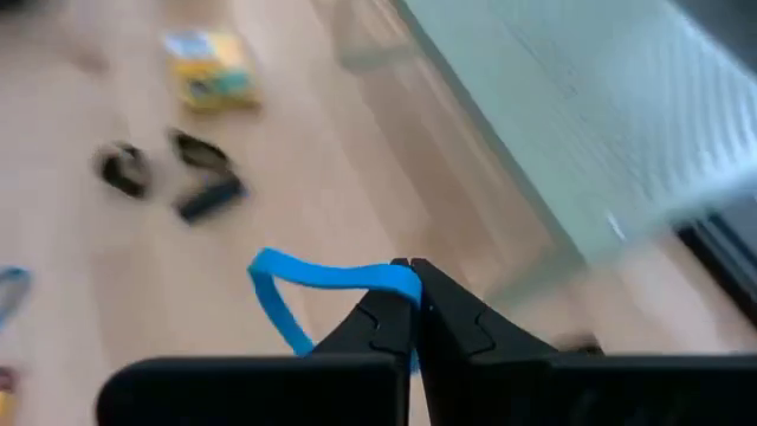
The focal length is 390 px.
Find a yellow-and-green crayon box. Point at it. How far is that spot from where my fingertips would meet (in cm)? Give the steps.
Where the fingertips would meet: pixel (414, 277), depth ≈ 10.9 cm
Yellow-and-green crayon box: pixel (211, 64), depth ≈ 40.1 cm
Ahead = object depth - fingertip depth = 40.1 - 10.9 = 29.2 cm
Right of the fingertips ≈ -18.4 cm
Down from the fingertips ≈ -17.2 cm
Total distance = √(ahead² + right² + down²) = √(29.2² + (-18.4)² + (-17.2)²) = 38.6 cm
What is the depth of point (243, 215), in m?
0.340
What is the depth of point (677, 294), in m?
0.371
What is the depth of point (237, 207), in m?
0.343
